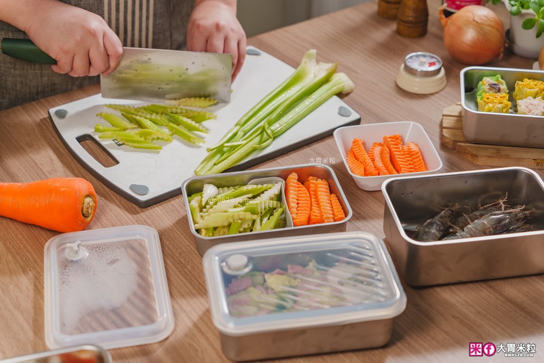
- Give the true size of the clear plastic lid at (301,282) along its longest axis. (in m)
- 0.192 m
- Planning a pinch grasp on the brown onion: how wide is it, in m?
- 0.089 m
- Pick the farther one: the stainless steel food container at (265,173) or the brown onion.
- The brown onion
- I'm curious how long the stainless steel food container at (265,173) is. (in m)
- 0.188 m
